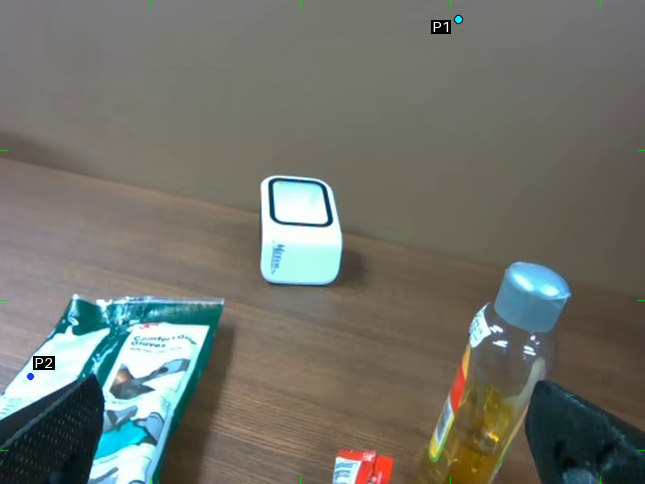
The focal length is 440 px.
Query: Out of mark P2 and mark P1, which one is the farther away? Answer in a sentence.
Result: Of mark P2 and mark P1, the more distant from the viewpoint is mark P1.
